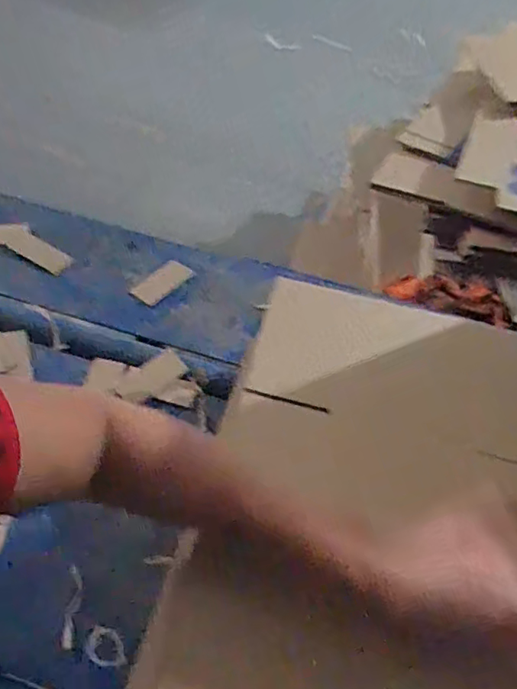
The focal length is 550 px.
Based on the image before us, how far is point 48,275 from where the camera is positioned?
0.71 meters

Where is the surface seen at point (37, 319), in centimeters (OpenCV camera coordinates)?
(-26.6, -3.0, 64.9)

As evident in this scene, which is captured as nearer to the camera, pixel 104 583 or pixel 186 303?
pixel 104 583

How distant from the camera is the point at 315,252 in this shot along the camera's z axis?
1.88 metres

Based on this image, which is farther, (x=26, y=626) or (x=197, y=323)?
(x=197, y=323)

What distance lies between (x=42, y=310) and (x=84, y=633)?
38.5cm

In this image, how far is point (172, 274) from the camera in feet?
2.31

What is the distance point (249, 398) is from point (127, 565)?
0.606 feet

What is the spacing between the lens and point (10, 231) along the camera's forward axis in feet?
2.36

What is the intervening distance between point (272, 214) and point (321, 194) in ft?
0.67

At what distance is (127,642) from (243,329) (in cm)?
36.3

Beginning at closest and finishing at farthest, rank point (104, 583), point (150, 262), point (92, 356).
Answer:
1. point (104, 583)
2. point (92, 356)
3. point (150, 262)

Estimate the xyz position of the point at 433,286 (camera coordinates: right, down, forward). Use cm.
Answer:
(39.0, -12.7, 130.6)

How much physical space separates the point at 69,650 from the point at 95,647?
2.2 centimetres

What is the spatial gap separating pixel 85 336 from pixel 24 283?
4.92 inches

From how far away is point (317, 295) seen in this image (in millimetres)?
558

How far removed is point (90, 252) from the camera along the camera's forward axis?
0.73 metres

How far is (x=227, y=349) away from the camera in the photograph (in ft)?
2.10

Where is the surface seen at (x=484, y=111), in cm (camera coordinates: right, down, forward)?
(56.4, -58.3, 152.3)

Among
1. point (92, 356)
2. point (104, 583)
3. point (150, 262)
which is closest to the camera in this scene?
point (104, 583)

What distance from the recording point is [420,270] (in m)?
1.51

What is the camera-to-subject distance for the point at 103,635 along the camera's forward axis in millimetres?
431

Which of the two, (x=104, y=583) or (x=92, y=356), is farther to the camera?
(x=92, y=356)
